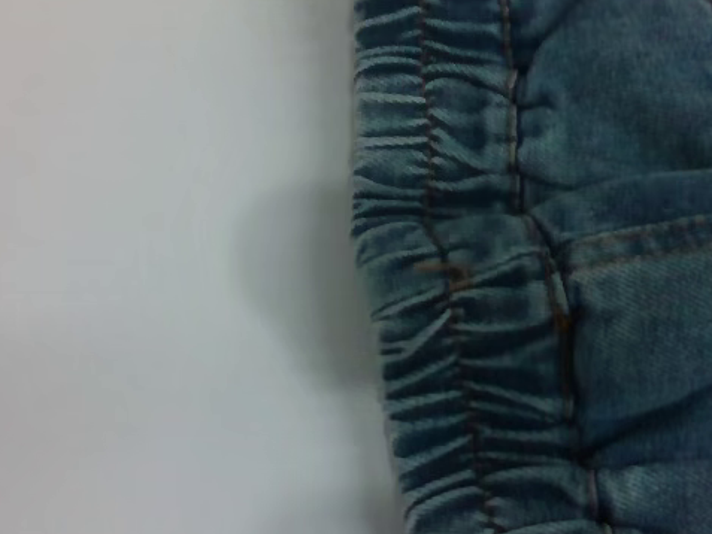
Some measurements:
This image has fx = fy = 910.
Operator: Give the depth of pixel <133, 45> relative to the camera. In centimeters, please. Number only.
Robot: 26.7
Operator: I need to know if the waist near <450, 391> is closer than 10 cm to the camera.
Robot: no
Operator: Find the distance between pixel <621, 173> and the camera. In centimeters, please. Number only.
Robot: 24.2
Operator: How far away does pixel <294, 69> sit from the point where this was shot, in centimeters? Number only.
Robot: 26.4
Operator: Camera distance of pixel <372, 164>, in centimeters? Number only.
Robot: 24.6
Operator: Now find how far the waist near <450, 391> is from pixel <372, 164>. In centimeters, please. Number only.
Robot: 6.9
